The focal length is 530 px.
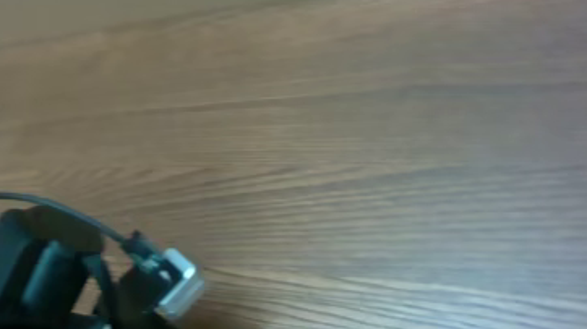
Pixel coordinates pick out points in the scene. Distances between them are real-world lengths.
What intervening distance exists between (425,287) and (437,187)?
101mm

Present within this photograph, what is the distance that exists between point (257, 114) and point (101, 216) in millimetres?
232

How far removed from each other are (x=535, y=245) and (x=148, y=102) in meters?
0.482

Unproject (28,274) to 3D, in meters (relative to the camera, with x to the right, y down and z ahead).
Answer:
(-0.159, 0.066, 0.291)

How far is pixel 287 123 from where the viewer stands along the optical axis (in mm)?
622

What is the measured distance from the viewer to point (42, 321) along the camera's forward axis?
309mm

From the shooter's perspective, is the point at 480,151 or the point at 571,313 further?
the point at 480,151

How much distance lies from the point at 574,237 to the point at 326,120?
0.848 feet

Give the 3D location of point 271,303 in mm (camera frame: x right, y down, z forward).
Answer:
(-23, 138, 518)

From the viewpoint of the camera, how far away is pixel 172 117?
67.7 centimetres

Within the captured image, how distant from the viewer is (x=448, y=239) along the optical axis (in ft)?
1.667

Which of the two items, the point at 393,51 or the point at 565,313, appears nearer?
the point at 565,313

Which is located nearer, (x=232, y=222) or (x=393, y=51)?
(x=232, y=222)

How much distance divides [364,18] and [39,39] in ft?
1.807

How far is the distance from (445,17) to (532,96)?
0.140 meters

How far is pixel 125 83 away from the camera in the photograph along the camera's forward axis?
73.6 cm

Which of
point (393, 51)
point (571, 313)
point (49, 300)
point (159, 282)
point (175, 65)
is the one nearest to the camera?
point (49, 300)

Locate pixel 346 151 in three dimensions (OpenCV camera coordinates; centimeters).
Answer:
(5.3, -1.3, 58.3)

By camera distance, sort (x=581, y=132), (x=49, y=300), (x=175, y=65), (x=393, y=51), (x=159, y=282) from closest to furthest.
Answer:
(x=49, y=300) → (x=159, y=282) → (x=581, y=132) → (x=393, y=51) → (x=175, y=65)

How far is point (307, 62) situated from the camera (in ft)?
2.165

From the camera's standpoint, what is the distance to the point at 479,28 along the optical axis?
61.6cm

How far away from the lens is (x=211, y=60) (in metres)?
0.707

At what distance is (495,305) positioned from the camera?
470 mm
